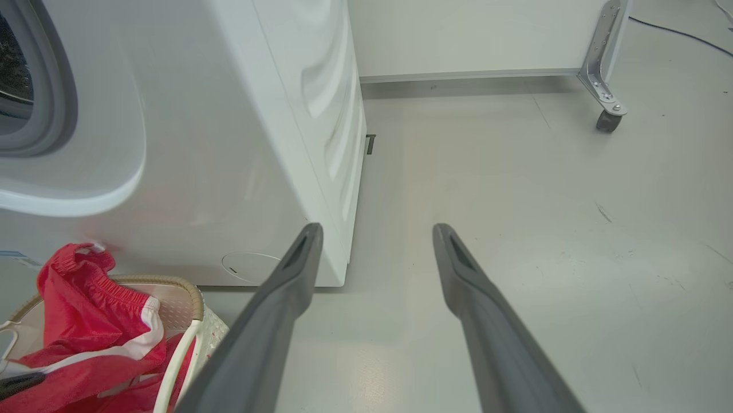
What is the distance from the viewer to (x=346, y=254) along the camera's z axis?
44.5cm

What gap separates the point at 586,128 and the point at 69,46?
2.807 feet

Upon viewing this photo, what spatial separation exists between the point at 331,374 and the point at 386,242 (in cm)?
22.1

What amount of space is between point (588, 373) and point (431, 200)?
0.342 meters

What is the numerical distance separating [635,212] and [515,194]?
0.200 meters

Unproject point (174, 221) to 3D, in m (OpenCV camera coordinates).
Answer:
(-0.210, 0.019, 0.310)

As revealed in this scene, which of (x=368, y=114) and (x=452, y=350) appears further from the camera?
(x=368, y=114)

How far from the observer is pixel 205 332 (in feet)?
1.010

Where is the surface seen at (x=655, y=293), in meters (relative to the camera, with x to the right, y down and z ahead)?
(0.420, 0.129, 0.389)

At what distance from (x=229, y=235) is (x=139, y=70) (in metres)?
0.191

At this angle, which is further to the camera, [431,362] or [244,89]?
[431,362]

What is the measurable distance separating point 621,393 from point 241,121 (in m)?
0.502

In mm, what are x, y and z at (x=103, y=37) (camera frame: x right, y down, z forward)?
(-171, -109, 176)

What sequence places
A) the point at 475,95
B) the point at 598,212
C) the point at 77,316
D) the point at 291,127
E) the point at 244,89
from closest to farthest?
the point at 244,89 < the point at 291,127 < the point at 77,316 < the point at 598,212 < the point at 475,95

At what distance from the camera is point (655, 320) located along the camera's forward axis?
366mm

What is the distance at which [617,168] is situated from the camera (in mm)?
552

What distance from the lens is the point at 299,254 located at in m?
0.091

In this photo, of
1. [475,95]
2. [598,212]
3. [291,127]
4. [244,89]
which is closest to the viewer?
[244,89]

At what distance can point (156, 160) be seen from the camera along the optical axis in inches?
9.35

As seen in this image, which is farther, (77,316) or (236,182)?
(77,316)

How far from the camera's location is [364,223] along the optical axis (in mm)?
541

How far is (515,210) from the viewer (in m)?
0.519

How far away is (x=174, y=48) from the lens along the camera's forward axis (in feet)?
0.544
